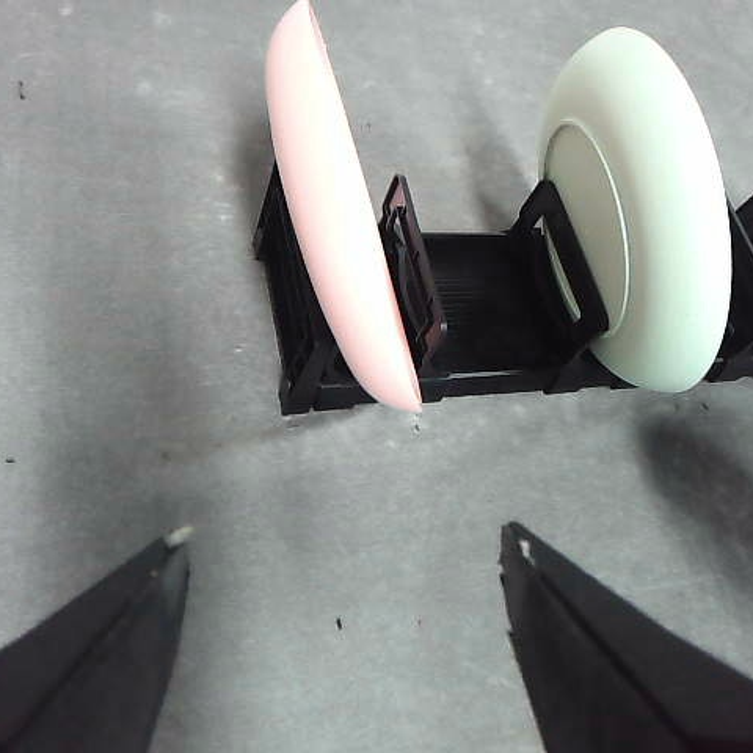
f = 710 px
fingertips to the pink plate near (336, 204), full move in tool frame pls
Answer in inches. The hand-frame displacement from the fingertips to the pink plate near (336, 204) is 0.2 inches to the left, 1.5 inches up and 6.8 inches forward.
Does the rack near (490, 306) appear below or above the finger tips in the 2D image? In the 2D image, the rack near (490, 306) is above the finger tips.
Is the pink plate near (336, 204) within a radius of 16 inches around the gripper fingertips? Yes
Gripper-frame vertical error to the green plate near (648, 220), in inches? The up/down move of the end effector in its own frame that lines it up with the green plate near (648, 220) is 1.0 inches up.
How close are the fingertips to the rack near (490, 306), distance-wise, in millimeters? The fingertips are 362 millimeters from the rack near (490, 306).
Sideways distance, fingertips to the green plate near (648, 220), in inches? Around 5.3 inches to the right.
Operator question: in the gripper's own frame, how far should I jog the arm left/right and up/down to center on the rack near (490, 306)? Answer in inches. To line the gripper up with the rack near (490, 306) in its own frame, it should move 3.7 inches to the right and 1.9 inches down.
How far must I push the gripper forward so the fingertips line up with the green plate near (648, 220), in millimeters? I'd say 223 millimeters.
